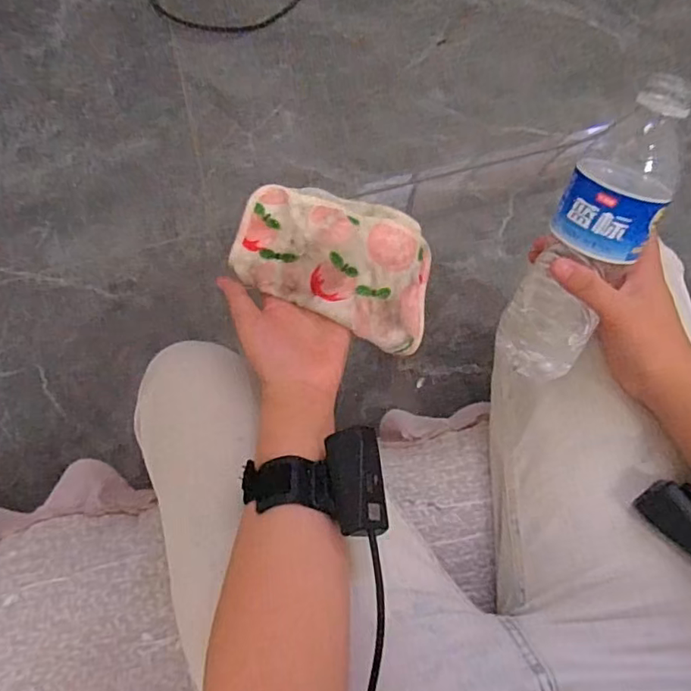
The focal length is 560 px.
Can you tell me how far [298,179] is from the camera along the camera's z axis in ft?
3.257

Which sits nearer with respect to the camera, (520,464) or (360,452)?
(360,452)

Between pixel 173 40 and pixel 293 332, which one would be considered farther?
pixel 173 40

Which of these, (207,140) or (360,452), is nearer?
(360,452)

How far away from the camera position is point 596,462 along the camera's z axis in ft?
1.357

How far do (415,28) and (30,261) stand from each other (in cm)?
80.2

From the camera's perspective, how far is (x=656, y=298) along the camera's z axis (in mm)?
392

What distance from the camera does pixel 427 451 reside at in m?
0.536

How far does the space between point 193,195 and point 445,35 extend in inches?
20.98

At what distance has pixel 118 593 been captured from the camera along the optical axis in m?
0.485

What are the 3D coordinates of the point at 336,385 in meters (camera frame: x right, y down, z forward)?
(-0.007, 0.032, 0.449)

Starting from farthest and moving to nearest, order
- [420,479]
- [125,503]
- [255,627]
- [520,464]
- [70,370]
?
[70,370], [125,503], [420,479], [520,464], [255,627]

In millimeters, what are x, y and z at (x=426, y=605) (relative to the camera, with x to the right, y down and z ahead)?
(59, 188, 409)

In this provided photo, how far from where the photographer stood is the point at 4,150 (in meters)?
1.023

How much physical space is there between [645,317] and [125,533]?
1.548ft

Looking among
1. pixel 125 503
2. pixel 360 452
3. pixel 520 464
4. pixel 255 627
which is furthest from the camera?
pixel 125 503

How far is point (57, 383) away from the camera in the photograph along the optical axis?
3.174ft

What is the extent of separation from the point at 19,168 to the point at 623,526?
3.579 feet

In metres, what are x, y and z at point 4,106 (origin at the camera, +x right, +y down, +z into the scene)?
(-0.625, -0.438, 1.034)

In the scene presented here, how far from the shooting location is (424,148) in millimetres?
995

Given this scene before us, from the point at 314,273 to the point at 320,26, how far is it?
73.4 cm

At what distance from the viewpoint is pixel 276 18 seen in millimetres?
1022

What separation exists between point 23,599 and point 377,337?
1.216 feet
